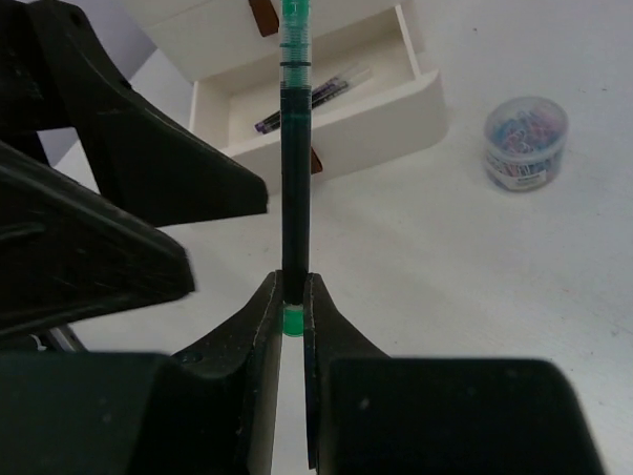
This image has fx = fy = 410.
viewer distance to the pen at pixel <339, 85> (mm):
472
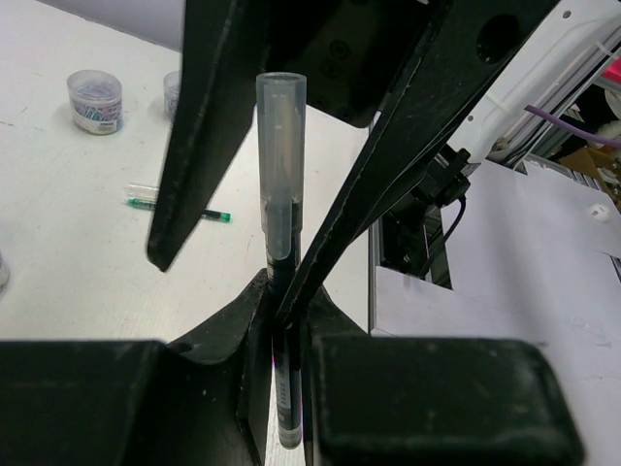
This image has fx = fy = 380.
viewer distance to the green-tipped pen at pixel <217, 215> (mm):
459
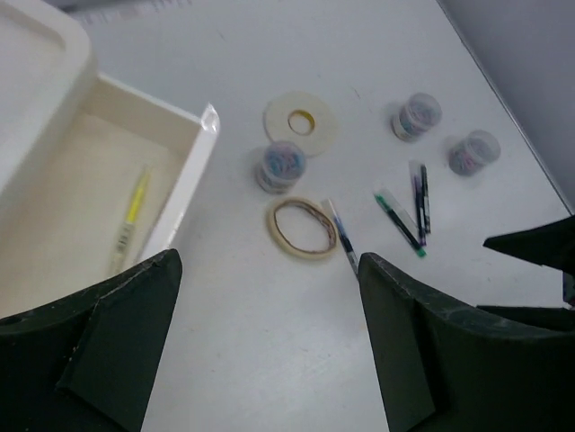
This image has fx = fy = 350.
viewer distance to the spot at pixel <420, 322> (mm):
86
